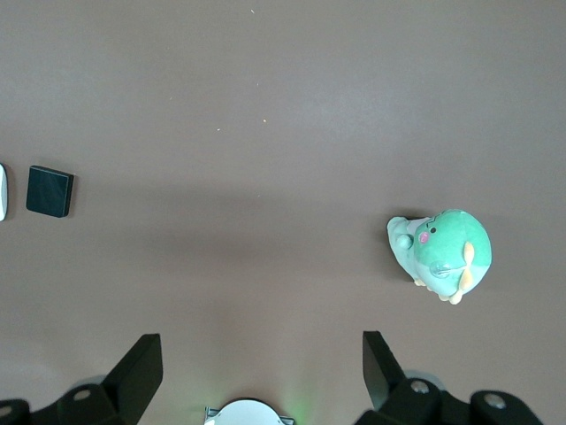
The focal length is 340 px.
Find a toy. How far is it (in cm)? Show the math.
Location: (443, 250)
Endpoints: (416, 219), (477, 284)
Size in the image = √((477 - 416)² + (284 - 219)²) = 89 px
Real size ≈ 13.1 cm
Distance from the camera = focal length × real size / size in the image = 340 × 13.1 / 89 = 50.0 cm
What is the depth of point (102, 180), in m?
0.633
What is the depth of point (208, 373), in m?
0.707
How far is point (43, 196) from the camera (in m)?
0.625
